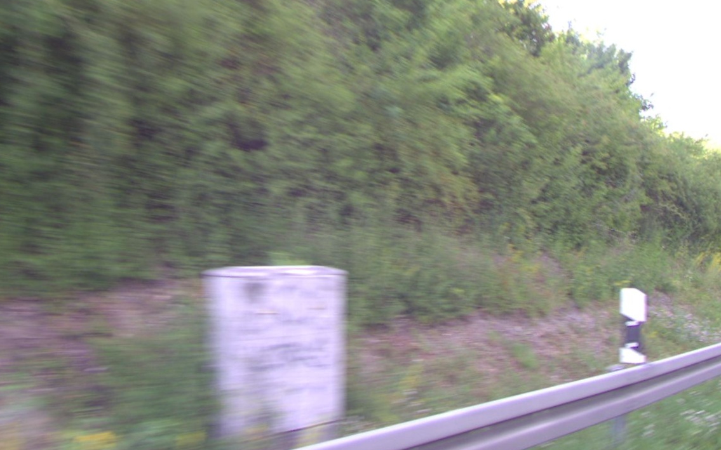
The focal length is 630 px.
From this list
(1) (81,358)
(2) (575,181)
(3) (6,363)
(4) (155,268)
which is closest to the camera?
(3) (6,363)

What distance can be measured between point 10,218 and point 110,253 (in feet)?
3.54

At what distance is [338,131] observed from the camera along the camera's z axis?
9.53 metres

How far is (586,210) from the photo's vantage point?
15197 mm

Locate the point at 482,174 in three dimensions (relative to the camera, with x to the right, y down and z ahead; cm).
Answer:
(229, -92, 1261)

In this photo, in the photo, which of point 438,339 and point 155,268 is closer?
point 155,268

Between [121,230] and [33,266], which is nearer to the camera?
[33,266]

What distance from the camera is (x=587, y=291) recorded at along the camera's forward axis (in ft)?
40.4

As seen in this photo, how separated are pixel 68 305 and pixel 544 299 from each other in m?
7.35

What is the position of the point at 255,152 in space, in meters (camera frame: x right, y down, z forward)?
(-1.45, -0.95, 8.60)

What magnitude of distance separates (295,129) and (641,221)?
44.0 ft

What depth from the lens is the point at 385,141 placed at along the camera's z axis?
9808mm

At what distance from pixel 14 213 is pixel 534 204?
10.6 m

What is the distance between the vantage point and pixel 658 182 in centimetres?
2135

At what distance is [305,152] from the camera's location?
28.1 ft

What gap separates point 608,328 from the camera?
450 inches

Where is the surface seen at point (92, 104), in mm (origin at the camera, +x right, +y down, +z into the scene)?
(-2157, -939, 4899)

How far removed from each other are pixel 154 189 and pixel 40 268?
1850mm

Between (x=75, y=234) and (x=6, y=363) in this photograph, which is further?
(x=75, y=234)

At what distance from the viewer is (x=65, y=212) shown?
625cm

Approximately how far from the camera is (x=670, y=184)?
20868mm

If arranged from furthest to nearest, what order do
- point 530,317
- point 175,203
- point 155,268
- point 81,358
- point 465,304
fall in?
1. point 530,317
2. point 465,304
3. point 175,203
4. point 155,268
5. point 81,358

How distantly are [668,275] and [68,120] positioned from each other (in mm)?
14797
